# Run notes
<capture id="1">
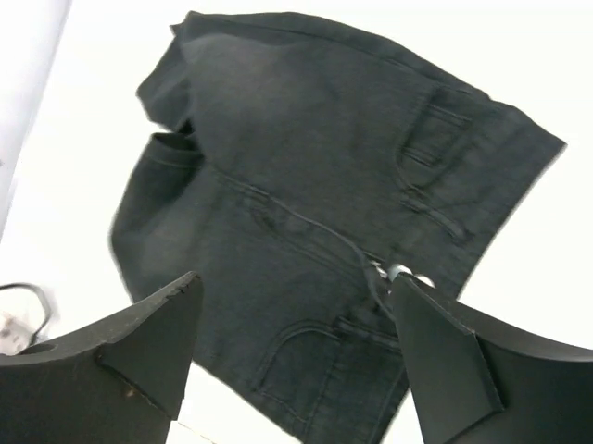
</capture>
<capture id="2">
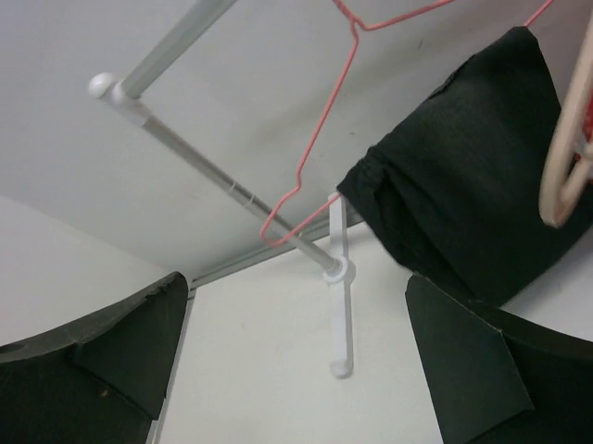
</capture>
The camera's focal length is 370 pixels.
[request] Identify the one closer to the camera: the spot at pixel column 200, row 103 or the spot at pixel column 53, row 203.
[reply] Should be the spot at pixel column 200, row 103.
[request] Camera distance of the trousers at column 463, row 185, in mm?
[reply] About 349 mm from the camera.
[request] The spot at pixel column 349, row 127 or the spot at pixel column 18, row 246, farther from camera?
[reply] It would be the spot at pixel column 18, row 246.
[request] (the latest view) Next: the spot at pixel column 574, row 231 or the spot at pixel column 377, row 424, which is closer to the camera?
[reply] It looks like the spot at pixel column 574, row 231 is nearer.
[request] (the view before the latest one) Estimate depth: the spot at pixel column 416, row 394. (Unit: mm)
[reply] That's 116 mm.
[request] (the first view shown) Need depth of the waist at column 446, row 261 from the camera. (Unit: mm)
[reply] The waist at column 446, row 261 sits about 285 mm away.
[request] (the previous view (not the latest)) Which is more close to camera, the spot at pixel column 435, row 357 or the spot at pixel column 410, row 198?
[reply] The spot at pixel column 435, row 357 is closer.
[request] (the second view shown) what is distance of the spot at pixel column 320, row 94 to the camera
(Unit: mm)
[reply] It's 583 mm away.
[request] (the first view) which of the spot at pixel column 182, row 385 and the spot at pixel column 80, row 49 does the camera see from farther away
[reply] That's the spot at pixel column 80, row 49.
